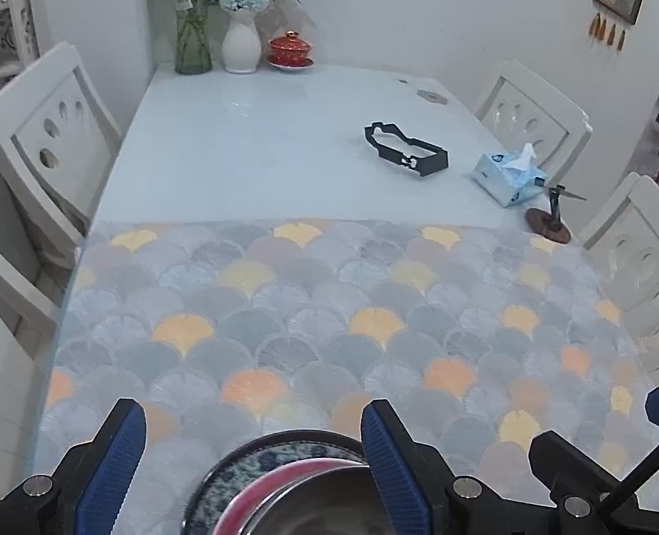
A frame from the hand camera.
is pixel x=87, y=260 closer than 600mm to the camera Yes
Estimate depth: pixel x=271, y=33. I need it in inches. 35.9in
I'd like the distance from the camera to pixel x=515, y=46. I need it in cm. 102.4cm
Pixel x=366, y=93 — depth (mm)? 885mm
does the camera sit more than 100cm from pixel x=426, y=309 No
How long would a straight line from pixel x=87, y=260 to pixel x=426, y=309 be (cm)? 37.5cm
